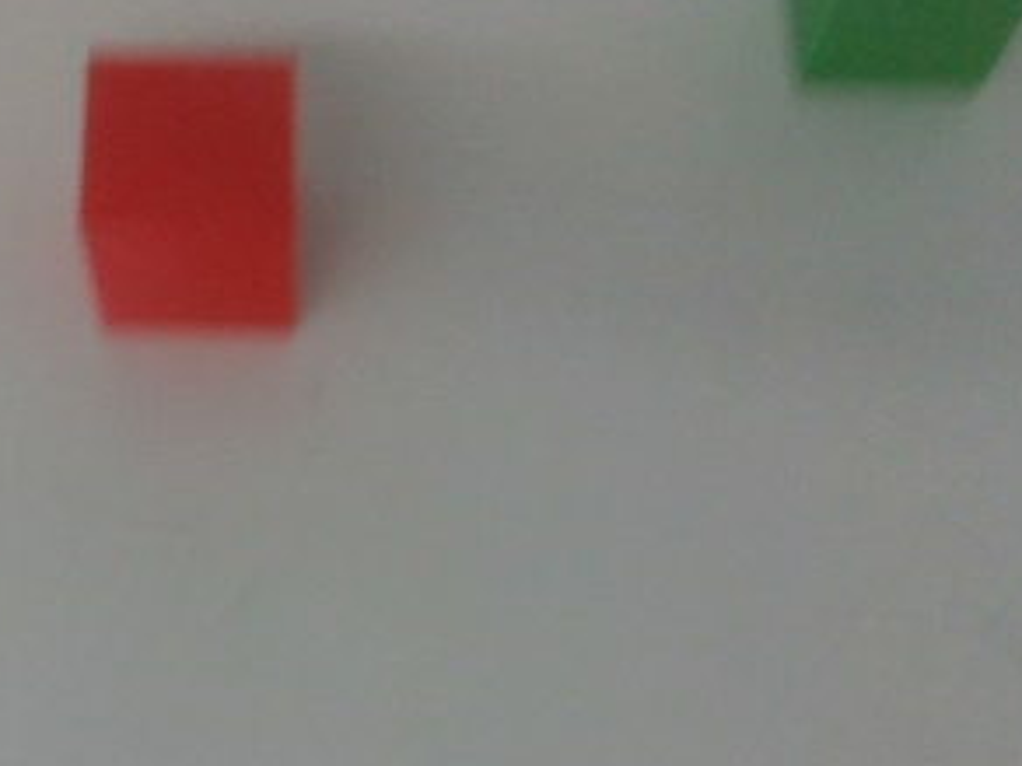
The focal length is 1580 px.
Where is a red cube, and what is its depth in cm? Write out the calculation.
Location: (190, 117)
Edge pixels: (189, 57), (189, 327)
Size in pixels = 327 − 57 = 270 px
Actual size ≈ 6.3 cm
Depth = focal length × actual size / size in pixels = 1580 × 6.3 / 270 = 36.9 cm
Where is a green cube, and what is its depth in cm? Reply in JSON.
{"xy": [897, 19], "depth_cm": 40.2}
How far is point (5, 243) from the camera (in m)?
0.411
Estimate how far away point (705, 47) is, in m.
0.427
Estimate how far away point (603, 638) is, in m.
0.372
